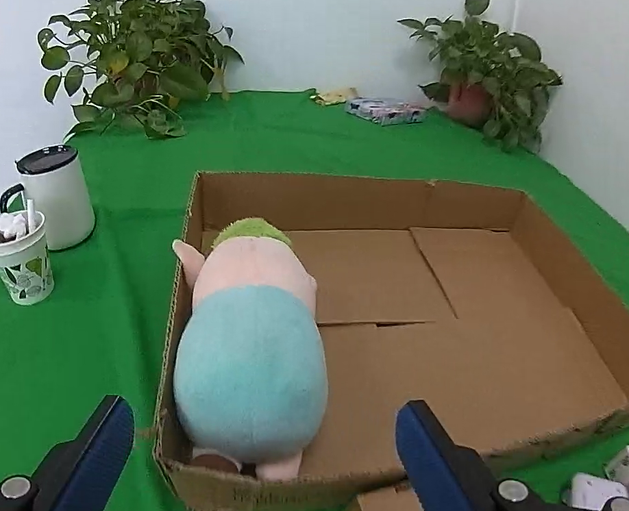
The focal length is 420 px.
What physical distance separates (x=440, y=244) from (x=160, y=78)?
0.685 m

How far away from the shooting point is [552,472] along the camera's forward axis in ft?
0.914

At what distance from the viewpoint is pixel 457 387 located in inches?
13.56

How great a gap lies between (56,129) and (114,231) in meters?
0.914

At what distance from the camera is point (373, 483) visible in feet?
0.698

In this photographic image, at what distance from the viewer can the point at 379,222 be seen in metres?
0.540

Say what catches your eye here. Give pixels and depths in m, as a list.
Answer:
- tray box (597,294): 0.402 m
- plush (251,362): 0.214 m

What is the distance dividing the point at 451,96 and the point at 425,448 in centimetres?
124.3

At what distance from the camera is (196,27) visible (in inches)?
36.39

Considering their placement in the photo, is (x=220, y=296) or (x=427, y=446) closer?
(x=427, y=446)

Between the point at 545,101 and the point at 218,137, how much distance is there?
0.884m

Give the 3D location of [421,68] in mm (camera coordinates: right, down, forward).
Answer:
(342, -579, 1183)

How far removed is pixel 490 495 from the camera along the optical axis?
71mm

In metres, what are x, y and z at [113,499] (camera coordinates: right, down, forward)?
(-0.132, 0.164, 0.224)

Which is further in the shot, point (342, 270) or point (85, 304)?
point (342, 270)

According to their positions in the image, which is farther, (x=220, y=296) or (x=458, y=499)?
(x=220, y=296)

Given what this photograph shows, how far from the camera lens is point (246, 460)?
0.716ft

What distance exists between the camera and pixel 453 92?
1.133 meters
